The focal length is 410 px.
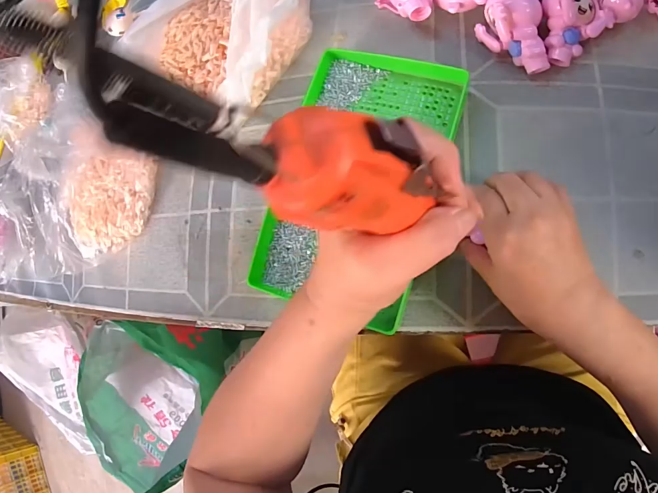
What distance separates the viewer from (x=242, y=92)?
388 mm

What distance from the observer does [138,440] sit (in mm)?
724

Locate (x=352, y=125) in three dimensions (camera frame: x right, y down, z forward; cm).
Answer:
(0.6, -3.5, 11.6)

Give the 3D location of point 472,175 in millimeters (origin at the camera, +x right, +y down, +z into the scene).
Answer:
(129, -66, 355)

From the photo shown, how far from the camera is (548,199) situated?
0.263 metres

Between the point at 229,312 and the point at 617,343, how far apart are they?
36.6 cm

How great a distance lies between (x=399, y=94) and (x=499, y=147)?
109 mm

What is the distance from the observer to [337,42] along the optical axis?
413 millimetres

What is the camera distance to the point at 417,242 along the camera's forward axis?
0.180 metres

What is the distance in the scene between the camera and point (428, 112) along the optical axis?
365 millimetres

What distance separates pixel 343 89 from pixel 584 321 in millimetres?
304

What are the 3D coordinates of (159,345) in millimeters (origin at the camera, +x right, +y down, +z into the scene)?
(-296, 163, 643)

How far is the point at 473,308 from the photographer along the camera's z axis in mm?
345

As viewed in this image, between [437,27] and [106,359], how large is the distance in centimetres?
77.6

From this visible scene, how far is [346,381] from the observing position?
1.673ft

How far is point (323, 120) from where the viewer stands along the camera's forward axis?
113 mm
